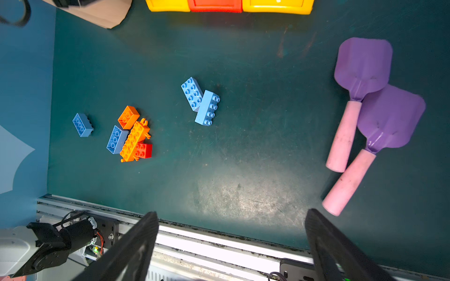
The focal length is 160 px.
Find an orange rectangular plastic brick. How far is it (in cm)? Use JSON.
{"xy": [130, 115], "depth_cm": 39.8}
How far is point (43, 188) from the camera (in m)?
0.554
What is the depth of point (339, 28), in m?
0.266
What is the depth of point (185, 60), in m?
0.371
